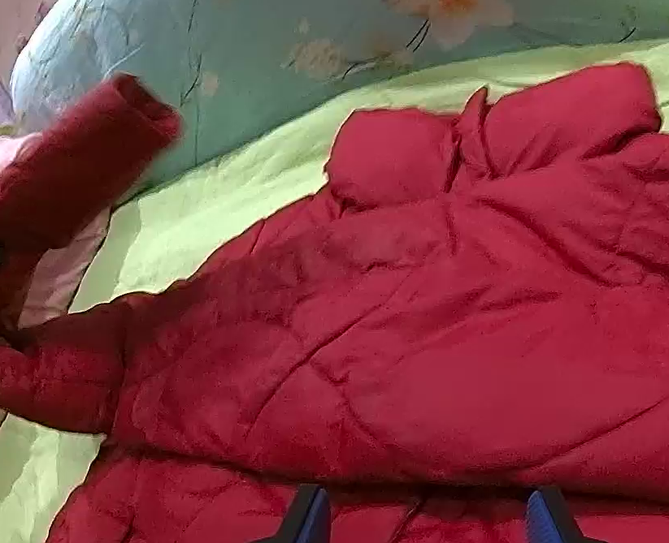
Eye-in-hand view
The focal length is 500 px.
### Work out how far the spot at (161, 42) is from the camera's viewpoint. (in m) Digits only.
0.520

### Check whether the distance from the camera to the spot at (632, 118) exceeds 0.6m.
no

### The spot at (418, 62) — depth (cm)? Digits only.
45.6

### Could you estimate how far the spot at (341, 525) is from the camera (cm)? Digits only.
19.3

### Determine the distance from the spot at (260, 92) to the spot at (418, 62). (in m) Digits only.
0.180

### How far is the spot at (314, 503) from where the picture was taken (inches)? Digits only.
4.0

